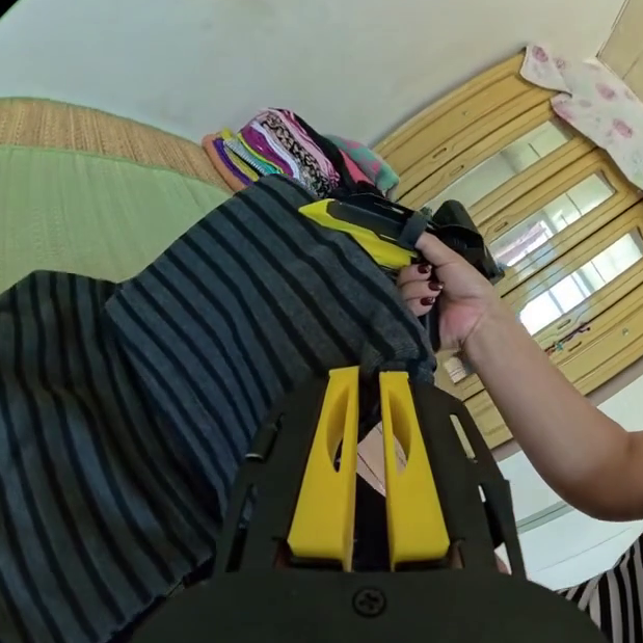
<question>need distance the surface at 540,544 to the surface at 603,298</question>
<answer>Roughly 187.9 cm</answer>
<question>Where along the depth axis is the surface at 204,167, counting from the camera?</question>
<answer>Roughly 91.7 cm</answer>
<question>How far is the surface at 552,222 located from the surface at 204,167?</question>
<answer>Roughly 169.4 cm</answer>
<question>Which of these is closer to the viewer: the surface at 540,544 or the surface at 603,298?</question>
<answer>The surface at 603,298</answer>
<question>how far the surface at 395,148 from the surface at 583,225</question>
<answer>Roughly 116.0 cm</answer>
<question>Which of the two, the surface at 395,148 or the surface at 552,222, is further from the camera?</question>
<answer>The surface at 395,148</answer>
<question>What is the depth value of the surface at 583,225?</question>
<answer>Roughly 119.1 cm</answer>
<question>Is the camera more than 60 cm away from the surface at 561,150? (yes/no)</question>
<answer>Yes</answer>
